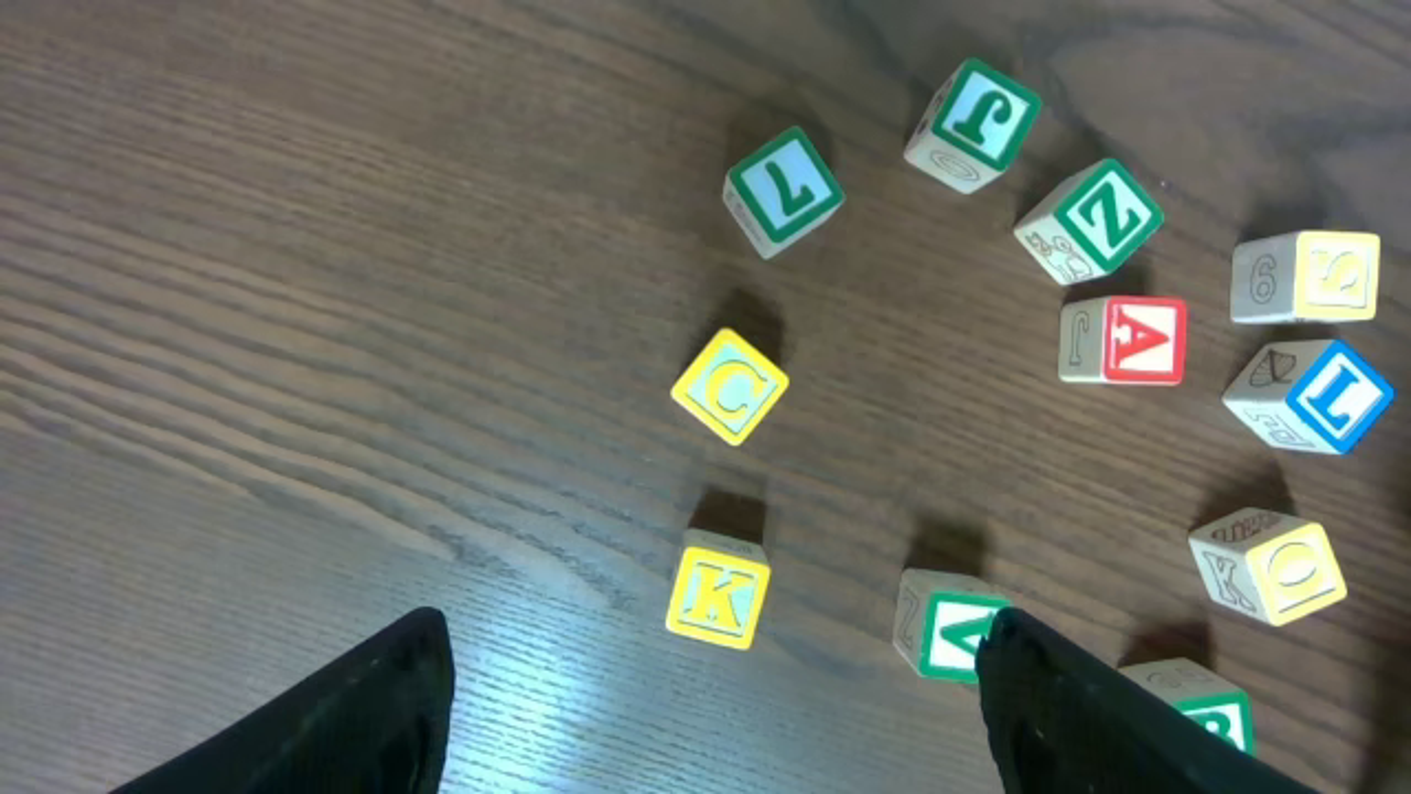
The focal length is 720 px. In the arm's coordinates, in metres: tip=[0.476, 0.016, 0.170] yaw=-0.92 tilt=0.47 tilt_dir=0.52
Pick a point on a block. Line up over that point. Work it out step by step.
Block: pixel (1310, 395)
Spot straight below the gripper: (679, 490)
Offset right in the picture: about 0.220 m
Offset up in the picture: about 0.037 m
Picture right, in the arm's axes = (cos(yaw), sin(yaw)) = (cos(-0.92), sin(-0.92)) = (0.606, -0.796)
Picture up, in the arm's axes = (-sin(yaw), cos(yaw)) = (0.796, 0.606)
Move = offset right * picture right + offset up * picture up = 0.220 * (0.606, -0.796) + 0.037 * (0.796, 0.606) = (0.163, -0.153) m
Target = tip + move = (0.476, 0.016) + (0.163, -0.153) = (0.639, -0.137) m
Distance to move = sqrt(0.163^2 + (-0.153)^2) = 0.224 m
Already lined up (within 0.02 m)? 0.224 >= 0.02, so no
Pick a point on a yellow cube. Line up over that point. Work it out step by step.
Yellow cube: pixel (733, 384)
Spot straight below the gripper: (679, 490)
Offset right in the picture: about 0.017 m
Offset up in the picture: about 0.040 m
Picture right, in the arm's axes = (cos(yaw), sin(yaw)) = (cos(-0.92), sin(-0.92)) = (0.606, -0.796)
Picture up, in the arm's axes = (-sin(yaw), cos(yaw)) = (0.796, 0.606)
Move = offset right * picture right + offset up * picture up = 0.017 * (0.606, -0.796) + 0.040 * (0.796, 0.606) = (0.042, 0.011) m
Target = tip + move = (0.476, 0.016) + (0.042, 0.011) = (0.518, 0.027) m
Distance to move = sqrt(0.042^2 + 0.011^2) = 0.043 m
Already lined up (within 0.02 m)? 0.043 >= 0.02, so no
